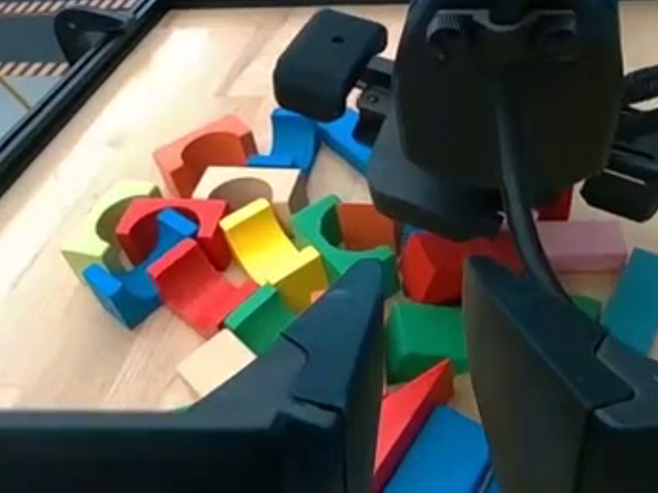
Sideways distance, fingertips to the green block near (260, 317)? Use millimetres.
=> I'd say 61 millimetres left.
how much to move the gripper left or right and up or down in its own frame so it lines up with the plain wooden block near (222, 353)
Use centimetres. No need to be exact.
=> Move 8 centimetres left and 11 centimetres down.
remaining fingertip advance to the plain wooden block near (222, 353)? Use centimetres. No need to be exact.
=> 14 centimetres from the fingertips.
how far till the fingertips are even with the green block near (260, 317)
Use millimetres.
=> 162 millimetres or so.
